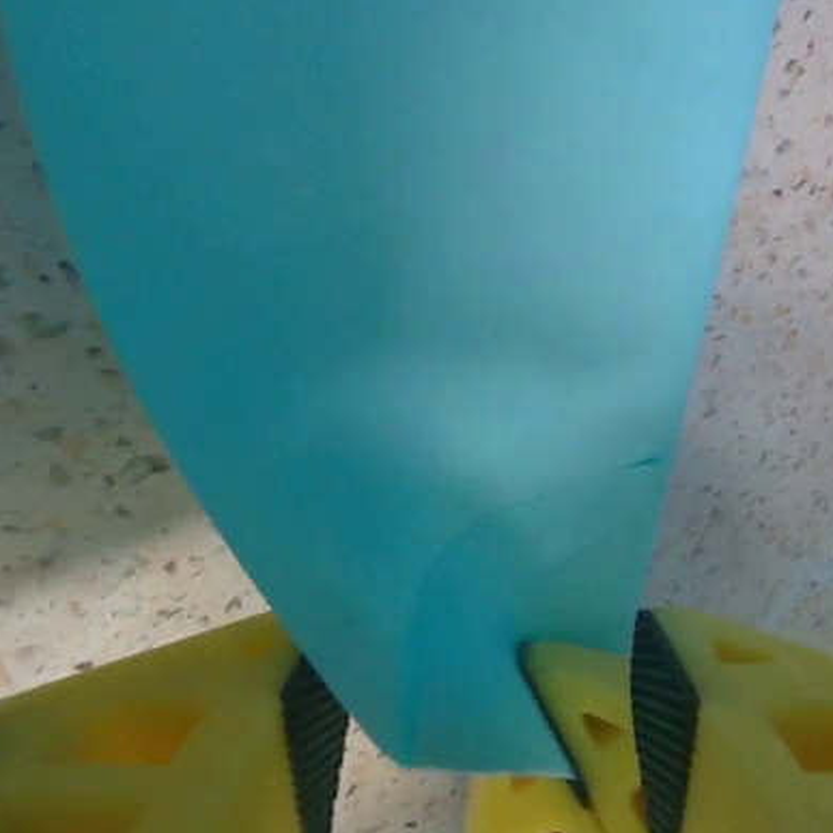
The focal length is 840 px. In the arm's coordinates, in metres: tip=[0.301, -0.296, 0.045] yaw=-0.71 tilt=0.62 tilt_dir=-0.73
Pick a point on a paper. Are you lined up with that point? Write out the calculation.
Paper: at (390, 95)
Where the gripper would land if lowered straight down: (414, 558)
Offset right in the picture ≈ 0.006 m (measured parallel to the ground, though from here the point appears left of the landing spot)
Offset up in the picture ≈ 0.054 m
Picture right, in the arm's axes = (cos(yaw), sin(yaw)) = (cos(-0.71), sin(-0.71)) = (0.758, -0.652)
Picture up, in the arm's axes = (-sin(yaw), cos(yaw)) = (0.652, 0.758)
Move = offset right × picture right + offset up × picture up = 0.006 × (0.758, -0.652) + 0.054 × (0.652, 0.758) = (0.040, 0.037) m
Goal = tip + move = (0.301, -0.296) + (0.040, 0.037) = (0.341, -0.259) m
Length of the move = √(0.040² + 0.037²) = 0.054 m
Lined up (within 0.02 m)? 0.054 ≥ 0.02, so no
